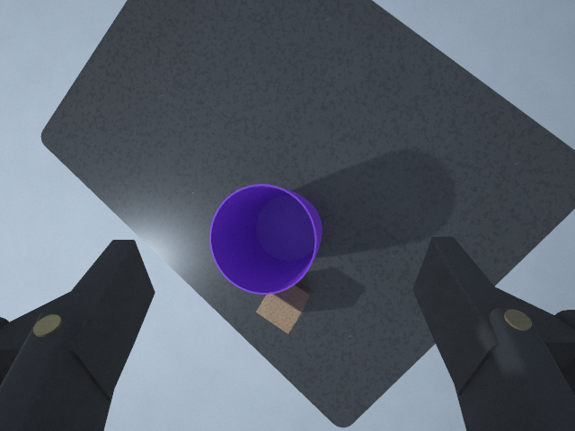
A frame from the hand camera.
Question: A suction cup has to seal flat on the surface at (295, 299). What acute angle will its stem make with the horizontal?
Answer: 0 degrees

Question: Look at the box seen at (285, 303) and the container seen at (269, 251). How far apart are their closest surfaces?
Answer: 1.4 cm

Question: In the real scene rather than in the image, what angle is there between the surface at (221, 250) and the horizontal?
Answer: 89 degrees

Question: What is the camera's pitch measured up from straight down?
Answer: 11 degrees

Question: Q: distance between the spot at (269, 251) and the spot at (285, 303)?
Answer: 7.6 cm

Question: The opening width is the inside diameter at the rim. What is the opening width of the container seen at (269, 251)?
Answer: 8.6 cm

